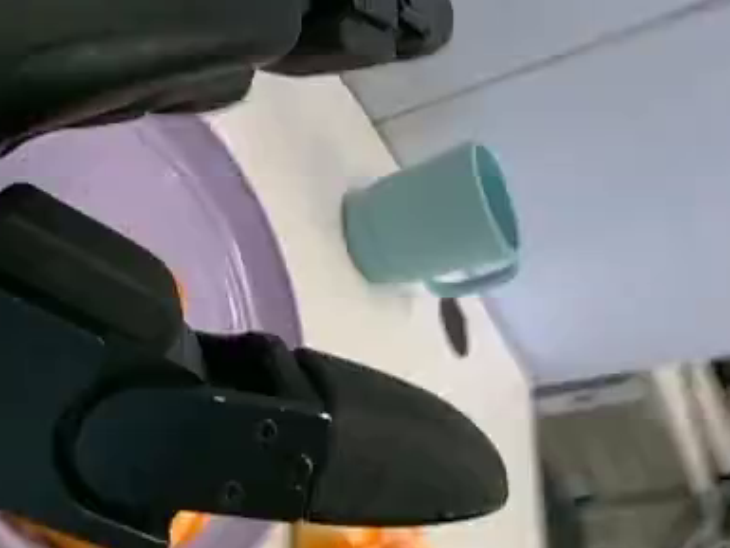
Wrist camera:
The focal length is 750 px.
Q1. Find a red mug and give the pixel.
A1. not in the image

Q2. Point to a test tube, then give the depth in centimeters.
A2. not in this picture

Q3. Locate the mug with one point.
A3. (x=435, y=219)

